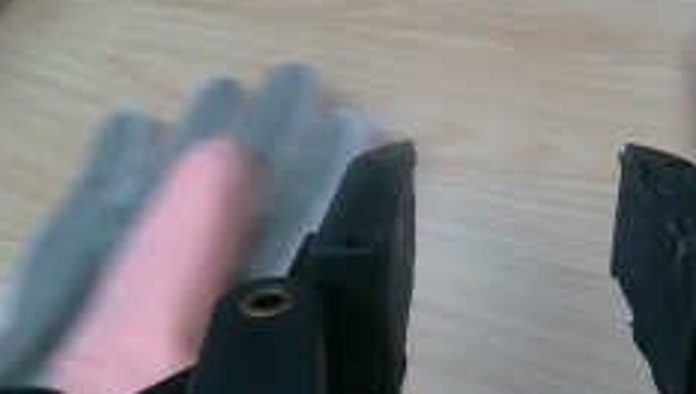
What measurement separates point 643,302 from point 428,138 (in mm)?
180

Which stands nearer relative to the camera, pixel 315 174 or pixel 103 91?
pixel 315 174

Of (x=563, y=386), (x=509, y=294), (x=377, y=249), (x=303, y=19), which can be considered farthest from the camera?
(x=303, y=19)

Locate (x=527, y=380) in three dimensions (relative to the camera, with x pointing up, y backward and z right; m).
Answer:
(-0.059, -0.203, 0.057)

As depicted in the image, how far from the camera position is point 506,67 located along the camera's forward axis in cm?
27.0

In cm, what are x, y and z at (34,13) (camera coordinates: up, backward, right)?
(9.9, -37.3, -16.5)

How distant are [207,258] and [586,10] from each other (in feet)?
0.626

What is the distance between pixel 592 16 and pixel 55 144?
0.815 feet

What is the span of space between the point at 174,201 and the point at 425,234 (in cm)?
8.7

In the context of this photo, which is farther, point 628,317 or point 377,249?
point 628,317

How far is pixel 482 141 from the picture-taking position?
0.835ft

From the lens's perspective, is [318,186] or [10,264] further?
[10,264]

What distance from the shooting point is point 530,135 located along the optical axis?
24.9 cm

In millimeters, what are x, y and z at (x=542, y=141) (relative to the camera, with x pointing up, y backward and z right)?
(22, -247, 76)

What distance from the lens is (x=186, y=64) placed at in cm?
32.2

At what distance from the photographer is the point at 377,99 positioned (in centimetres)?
28.0

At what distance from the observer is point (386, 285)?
7.5 cm

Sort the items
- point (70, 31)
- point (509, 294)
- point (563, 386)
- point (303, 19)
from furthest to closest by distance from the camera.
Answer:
1. point (70, 31)
2. point (303, 19)
3. point (509, 294)
4. point (563, 386)

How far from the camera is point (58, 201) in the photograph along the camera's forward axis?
0.975 ft

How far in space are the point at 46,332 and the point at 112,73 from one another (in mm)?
143

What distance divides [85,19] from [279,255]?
0.208 meters

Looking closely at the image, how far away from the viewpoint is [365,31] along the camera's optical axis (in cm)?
30.3

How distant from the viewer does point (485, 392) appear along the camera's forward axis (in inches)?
8.09
